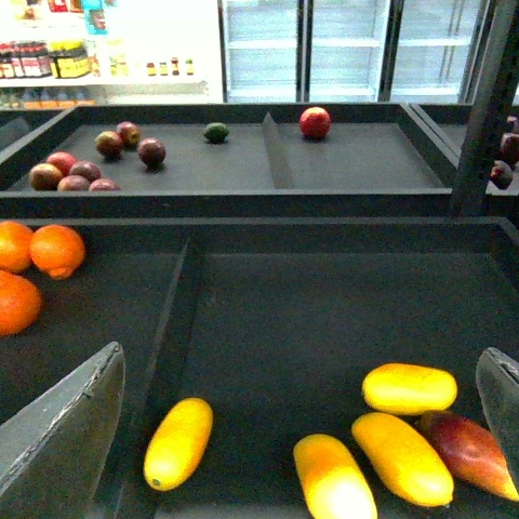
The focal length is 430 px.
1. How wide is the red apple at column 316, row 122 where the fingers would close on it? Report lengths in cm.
9.8
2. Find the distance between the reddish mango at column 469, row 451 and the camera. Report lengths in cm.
45.9
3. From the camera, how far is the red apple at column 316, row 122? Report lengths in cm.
138.6
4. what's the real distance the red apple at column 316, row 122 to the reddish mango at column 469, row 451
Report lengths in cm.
113.9
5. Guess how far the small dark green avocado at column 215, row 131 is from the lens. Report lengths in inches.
54.7
